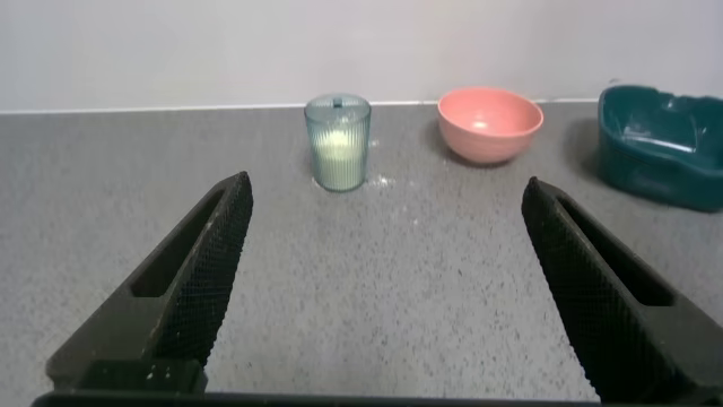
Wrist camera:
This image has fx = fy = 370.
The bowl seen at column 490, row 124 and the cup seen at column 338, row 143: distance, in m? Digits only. 0.270
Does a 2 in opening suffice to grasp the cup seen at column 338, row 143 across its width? no
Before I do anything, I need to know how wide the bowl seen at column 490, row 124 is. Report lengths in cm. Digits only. 13.7
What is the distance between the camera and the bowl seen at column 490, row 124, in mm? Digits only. 574
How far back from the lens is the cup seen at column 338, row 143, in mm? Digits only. 450
